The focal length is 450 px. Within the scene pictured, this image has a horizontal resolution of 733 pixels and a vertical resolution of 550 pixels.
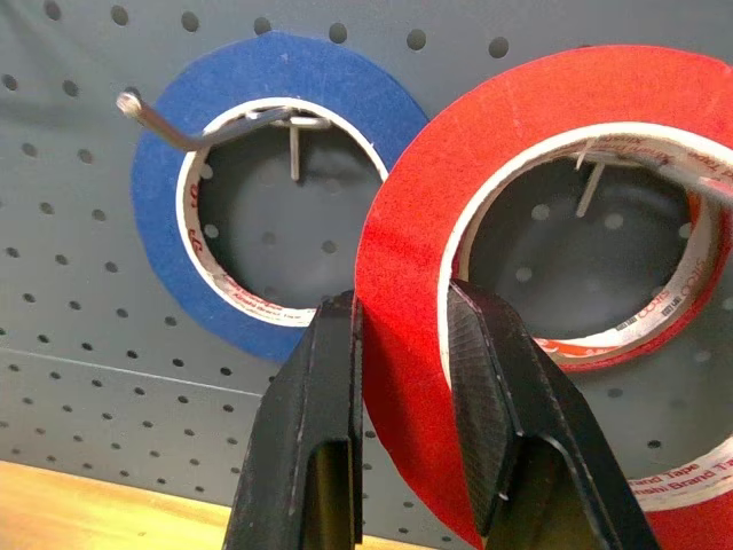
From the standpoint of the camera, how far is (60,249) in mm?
180

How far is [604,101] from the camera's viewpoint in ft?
0.294

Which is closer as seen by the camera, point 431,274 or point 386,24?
point 431,274

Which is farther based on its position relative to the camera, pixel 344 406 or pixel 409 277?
pixel 409 277

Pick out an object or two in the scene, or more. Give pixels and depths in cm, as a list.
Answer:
- red tape (417, 285): 9.3 cm

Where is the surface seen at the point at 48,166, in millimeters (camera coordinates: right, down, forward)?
(-113, -39, 163)

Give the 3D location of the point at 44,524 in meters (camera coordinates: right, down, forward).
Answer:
(-0.177, 0.141, 0.250)

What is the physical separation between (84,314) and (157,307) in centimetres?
4.0

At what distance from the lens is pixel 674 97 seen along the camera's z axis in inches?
3.48

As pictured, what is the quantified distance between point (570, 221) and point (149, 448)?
230 mm

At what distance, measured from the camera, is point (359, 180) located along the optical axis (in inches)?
5.64

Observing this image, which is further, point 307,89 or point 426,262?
point 307,89

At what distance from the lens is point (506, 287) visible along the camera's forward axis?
0.149 meters

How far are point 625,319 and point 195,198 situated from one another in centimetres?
14.9

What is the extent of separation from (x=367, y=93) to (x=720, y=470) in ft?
0.428

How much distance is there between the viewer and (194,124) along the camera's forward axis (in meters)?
0.138

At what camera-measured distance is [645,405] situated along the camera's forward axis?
154 mm

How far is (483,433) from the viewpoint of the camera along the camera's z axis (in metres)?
0.069
